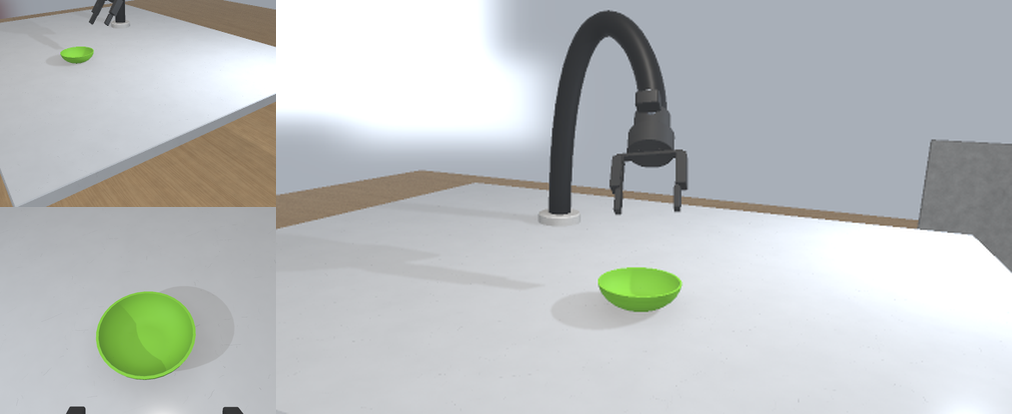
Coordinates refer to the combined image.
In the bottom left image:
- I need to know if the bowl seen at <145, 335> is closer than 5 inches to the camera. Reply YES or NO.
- NO
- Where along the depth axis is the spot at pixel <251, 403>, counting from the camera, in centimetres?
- I'd say 23.0 centimetres.
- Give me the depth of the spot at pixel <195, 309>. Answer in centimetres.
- It's roughly 30.3 centimetres from the lens.
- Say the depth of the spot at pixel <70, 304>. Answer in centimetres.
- 33.3 centimetres from the camera.
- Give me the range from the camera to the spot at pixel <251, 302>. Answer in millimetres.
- It's about 299 millimetres away.
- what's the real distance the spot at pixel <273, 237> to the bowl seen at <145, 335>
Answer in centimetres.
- It comes to 26.8 centimetres.
